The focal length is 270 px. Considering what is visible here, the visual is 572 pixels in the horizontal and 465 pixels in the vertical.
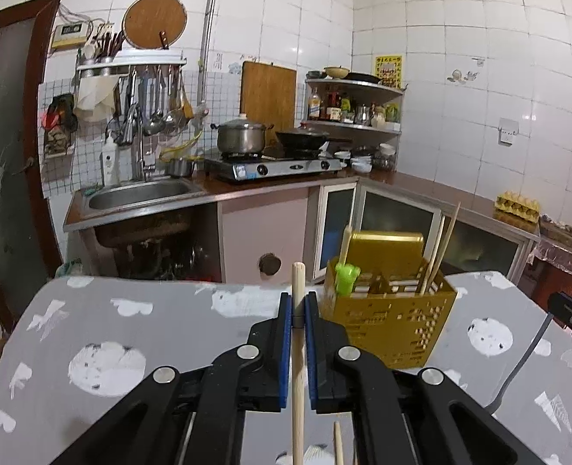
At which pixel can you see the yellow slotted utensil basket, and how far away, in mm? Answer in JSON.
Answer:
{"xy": [388, 319], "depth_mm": 273}

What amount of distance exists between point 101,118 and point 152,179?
0.427 metres

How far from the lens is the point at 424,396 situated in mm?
51

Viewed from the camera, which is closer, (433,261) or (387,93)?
(433,261)

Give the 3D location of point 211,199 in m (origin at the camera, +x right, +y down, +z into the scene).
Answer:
(-0.292, -0.131, 1.021)

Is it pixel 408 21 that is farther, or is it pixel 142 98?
pixel 408 21

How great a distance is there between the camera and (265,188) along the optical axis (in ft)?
3.825

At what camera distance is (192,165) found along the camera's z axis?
135.3 cm

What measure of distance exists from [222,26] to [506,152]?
1952 mm

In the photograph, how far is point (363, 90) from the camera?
5.734 ft

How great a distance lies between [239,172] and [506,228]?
126.4 cm

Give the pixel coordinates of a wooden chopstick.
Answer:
(297,393)

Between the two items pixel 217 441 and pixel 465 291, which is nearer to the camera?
pixel 217 441

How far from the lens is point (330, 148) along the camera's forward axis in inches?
80.55

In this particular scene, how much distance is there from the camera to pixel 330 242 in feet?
5.366

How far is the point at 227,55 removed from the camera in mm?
1357

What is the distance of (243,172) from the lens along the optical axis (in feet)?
3.778

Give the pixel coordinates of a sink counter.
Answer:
(141, 201)

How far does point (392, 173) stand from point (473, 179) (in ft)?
2.011

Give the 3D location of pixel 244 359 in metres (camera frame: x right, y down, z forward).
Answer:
(-0.012, 0.036, 0.071)
